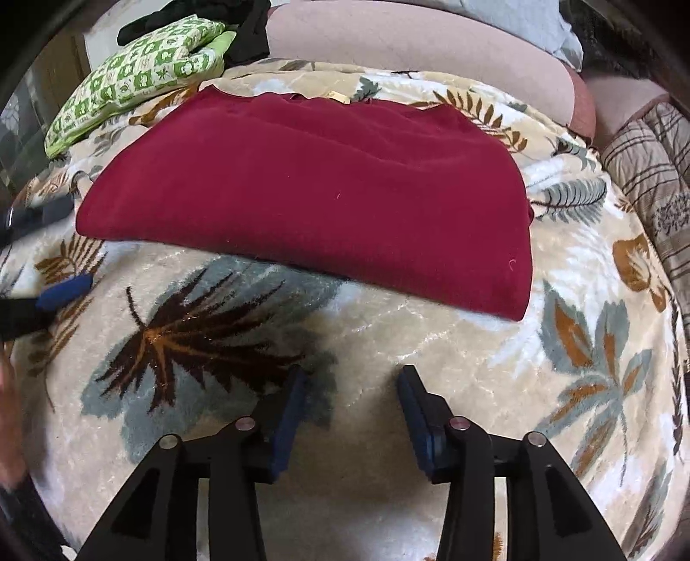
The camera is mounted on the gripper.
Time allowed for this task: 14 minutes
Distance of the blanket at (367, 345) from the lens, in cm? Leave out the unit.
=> 12.7
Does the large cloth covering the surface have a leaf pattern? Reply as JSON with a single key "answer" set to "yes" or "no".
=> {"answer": "yes"}
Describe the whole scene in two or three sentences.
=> A dark red piece of fabric lies folded on a cream cover printed with brown and grey-green leaves. Behind it are a pink cushioned shape, a green and white patterned item and some black cloth. Black gripper jaws reach in from the bottom of the view.
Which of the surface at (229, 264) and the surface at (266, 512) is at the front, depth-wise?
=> surface at (266, 512)
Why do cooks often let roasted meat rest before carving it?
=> Resting helps the meat keep more of its juices when it is cut.
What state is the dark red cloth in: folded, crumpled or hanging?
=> Folded
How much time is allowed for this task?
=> 14 minutes
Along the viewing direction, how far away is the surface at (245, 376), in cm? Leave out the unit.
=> 11.8
